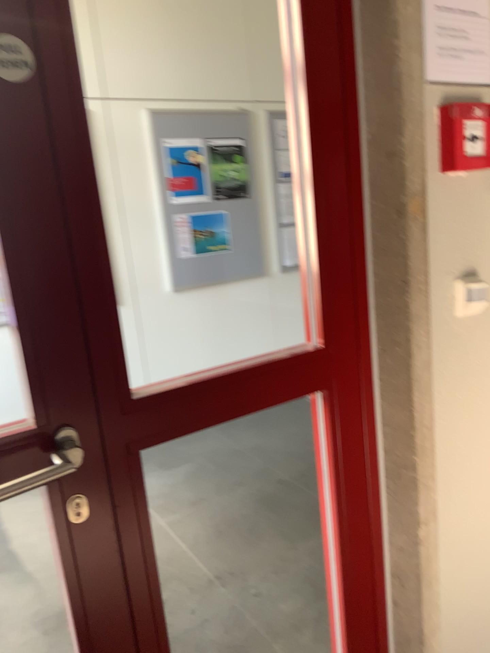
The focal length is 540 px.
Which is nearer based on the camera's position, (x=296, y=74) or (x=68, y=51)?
(x=68, y=51)

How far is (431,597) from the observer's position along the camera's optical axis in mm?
1270

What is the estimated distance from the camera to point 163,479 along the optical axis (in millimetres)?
2926

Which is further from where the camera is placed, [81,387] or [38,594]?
[38,594]

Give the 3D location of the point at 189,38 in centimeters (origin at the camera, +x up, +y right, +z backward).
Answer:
(194, -39, -367)

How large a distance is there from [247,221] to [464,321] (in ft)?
9.86

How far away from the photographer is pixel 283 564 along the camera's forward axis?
7.01 feet

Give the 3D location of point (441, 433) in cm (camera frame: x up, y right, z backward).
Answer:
(-26, 46, -127)

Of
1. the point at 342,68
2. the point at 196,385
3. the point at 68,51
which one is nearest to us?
the point at 68,51

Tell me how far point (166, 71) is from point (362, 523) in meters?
3.30

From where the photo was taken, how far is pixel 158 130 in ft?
11.8

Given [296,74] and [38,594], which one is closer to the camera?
[296,74]

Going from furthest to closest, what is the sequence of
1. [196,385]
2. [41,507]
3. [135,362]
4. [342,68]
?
[135,362] > [41,507] > [342,68] > [196,385]

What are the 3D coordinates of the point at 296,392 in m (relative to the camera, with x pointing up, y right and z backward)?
(-0.14, 0.10, -1.08)

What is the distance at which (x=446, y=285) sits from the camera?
3.95ft

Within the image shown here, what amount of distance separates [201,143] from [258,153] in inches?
19.1

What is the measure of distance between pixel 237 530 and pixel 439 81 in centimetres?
195

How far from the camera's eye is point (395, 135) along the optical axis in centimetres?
103

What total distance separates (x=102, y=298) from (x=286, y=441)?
2.62 m

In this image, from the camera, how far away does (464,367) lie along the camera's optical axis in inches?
49.4

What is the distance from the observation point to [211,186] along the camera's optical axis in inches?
152

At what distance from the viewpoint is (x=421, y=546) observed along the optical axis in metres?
1.22

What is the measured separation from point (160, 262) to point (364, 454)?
2763 millimetres
